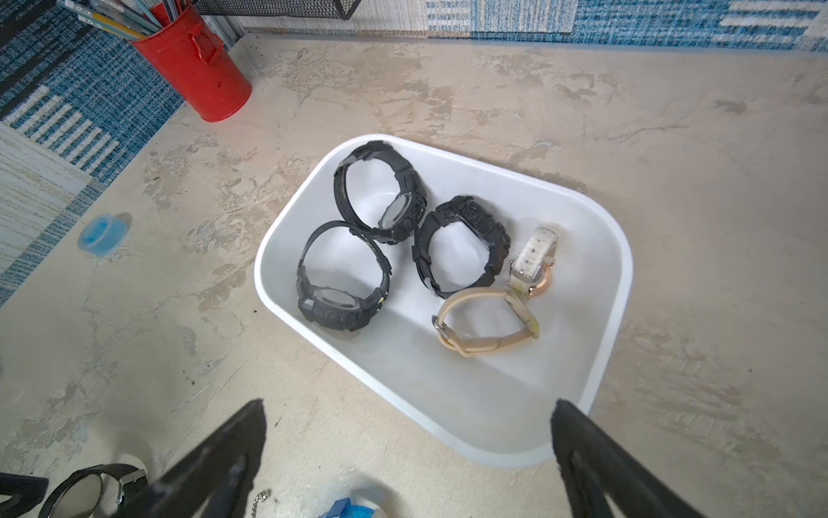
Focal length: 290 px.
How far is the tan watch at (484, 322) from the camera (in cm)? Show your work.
True span ≈ 4.7 cm
Edge pixels: (474, 287), (493, 351)
Span in the image = sqrt((493 - 474)^2 + (351 - 287)^2) = 67 px
Depth = focal length * true span / span in the image = 290 * 4.7 / 67 = 20.3 cm
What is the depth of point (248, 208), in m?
0.36
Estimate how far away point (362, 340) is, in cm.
25.0
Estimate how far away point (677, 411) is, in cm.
18.8
